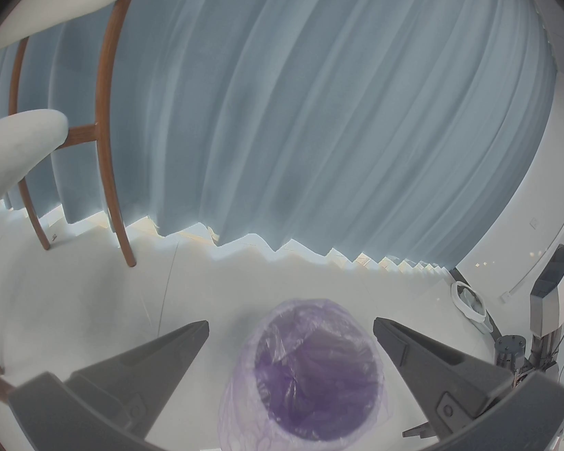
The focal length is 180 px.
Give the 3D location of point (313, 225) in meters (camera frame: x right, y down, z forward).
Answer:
(0.123, -0.001, 0.696)

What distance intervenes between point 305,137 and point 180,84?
0.339 m

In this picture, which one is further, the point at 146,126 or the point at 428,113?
the point at 428,113

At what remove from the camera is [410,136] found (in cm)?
47.2

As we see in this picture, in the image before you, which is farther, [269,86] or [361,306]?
[361,306]

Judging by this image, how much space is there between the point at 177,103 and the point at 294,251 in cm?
65.8

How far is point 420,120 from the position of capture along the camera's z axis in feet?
1.450

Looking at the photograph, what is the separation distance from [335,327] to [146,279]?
1.663 ft

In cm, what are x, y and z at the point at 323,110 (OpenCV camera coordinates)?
(10.7, -30.6, 42.0)

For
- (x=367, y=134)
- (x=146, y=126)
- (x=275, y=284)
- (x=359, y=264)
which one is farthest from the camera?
(x=359, y=264)

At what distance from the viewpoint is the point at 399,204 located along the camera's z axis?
621mm

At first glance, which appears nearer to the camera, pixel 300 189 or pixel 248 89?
pixel 248 89

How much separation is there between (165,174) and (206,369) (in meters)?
0.486

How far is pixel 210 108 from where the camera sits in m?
0.394

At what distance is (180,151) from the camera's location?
407mm

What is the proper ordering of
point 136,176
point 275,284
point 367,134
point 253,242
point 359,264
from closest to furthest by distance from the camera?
1. point 136,176
2. point 367,134
3. point 275,284
4. point 253,242
5. point 359,264

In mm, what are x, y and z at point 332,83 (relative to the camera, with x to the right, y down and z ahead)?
(127, -372, 381)

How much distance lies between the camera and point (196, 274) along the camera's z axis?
50.9 cm

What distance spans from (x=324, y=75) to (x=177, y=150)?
42.1cm

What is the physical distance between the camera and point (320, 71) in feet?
1.216

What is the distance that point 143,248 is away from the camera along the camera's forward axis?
495mm

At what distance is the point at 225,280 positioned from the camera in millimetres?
537

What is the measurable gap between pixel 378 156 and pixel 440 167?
36.3 centimetres
